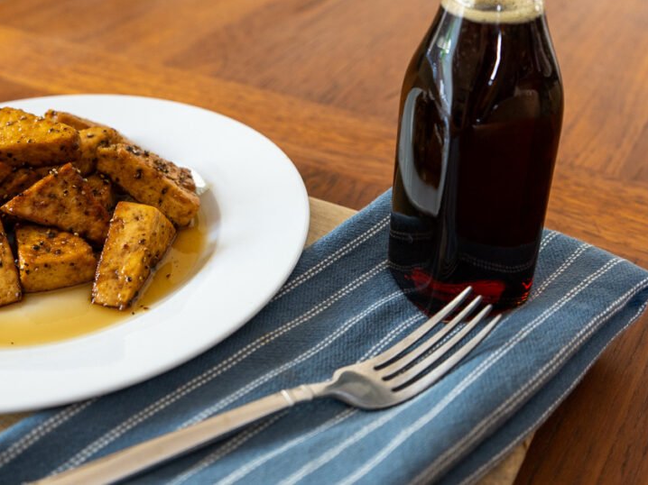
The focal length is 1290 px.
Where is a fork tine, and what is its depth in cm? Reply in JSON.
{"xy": [444, 365], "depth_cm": 48.7}
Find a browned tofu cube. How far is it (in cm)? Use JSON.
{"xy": [21, 140], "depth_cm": 58.4}
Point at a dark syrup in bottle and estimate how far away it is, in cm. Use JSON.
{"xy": [475, 150], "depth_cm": 48.7}
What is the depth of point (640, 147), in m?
0.68
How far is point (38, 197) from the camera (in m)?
0.57
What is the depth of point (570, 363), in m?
0.50
